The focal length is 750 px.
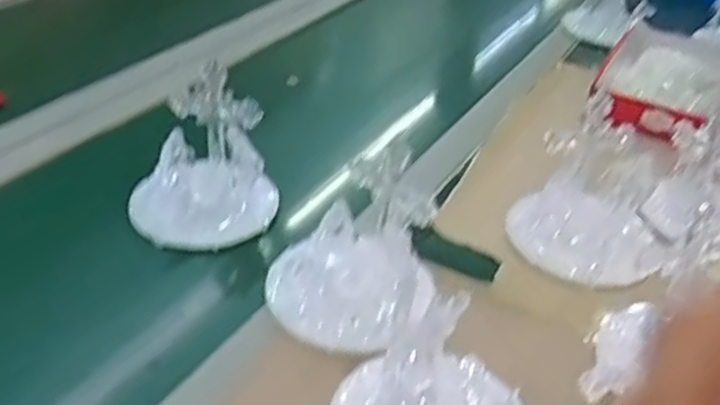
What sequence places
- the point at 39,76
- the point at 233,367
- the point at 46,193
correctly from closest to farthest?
the point at 233,367 → the point at 46,193 → the point at 39,76

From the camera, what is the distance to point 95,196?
0.670 m

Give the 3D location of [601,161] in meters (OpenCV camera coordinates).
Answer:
(0.215, -0.036, 0.670)

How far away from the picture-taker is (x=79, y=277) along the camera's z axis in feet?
2.170

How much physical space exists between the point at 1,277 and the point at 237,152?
226mm

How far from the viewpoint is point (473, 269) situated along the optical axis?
0.653 m

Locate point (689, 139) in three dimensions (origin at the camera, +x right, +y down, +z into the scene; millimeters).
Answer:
(302, -58, 690)

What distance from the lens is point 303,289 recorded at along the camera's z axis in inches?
22.57

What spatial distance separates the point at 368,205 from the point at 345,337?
10.4cm

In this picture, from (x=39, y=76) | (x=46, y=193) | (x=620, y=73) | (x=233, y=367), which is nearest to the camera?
(x=233, y=367)

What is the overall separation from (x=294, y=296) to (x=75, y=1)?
1.117 metres

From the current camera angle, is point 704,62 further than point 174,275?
Yes

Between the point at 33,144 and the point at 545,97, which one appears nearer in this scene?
the point at 33,144

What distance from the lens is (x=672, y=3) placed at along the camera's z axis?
1.379 m

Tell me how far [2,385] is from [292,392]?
0.277 meters

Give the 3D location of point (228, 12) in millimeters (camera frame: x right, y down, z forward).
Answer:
(-272, -393, 1551)

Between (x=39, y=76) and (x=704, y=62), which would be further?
(x=39, y=76)

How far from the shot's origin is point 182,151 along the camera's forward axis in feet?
2.270

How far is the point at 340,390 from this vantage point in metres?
0.504

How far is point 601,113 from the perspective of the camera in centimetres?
65.6

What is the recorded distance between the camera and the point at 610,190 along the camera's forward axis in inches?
26.27

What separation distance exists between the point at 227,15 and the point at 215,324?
1.010 metres
